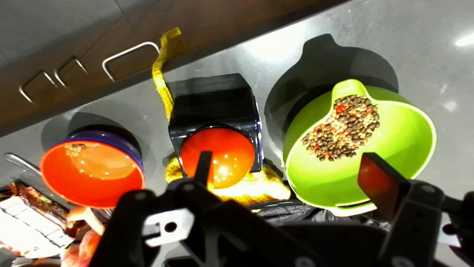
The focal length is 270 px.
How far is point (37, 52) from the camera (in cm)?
125.6
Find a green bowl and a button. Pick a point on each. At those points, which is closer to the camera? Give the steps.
Green bowl: pixel (400, 130), depth ≈ 38.9 cm
Button: pixel (237, 157), depth ≈ 31.1 cm
Compare the depths: 31.1 < 38.9
Closer to the camera: button
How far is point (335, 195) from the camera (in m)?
0.42
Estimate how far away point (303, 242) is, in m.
0.08
